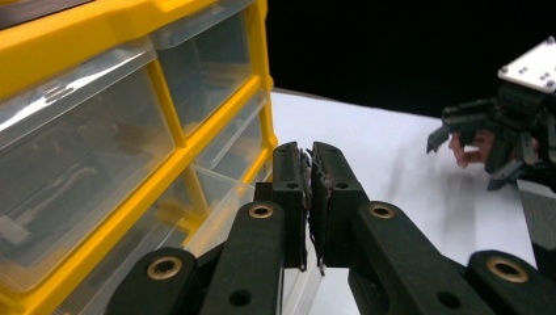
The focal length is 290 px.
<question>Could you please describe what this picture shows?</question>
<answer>A black gripper is in front of a yellow-framed unit with clear plastic drawers on a white surface, with another dark robotic gripper and part of a hand visible at the right.</answer>
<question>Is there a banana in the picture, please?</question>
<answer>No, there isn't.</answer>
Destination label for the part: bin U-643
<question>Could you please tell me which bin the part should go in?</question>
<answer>Bin U-643.</answer>
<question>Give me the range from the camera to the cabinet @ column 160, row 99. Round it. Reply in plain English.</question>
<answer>From the lens, the cabinet @ column 160, row 99 is about 7 in away.</answer>
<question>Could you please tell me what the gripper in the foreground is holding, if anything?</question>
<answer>The gripper doesn't appear to be holding anything; its fingers are closed together.</answer>
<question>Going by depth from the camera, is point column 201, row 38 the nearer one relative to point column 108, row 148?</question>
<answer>no</answer>
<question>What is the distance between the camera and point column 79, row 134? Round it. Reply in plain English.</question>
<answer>Point column 79, row 134 is at a depth of 6 in.</answer>
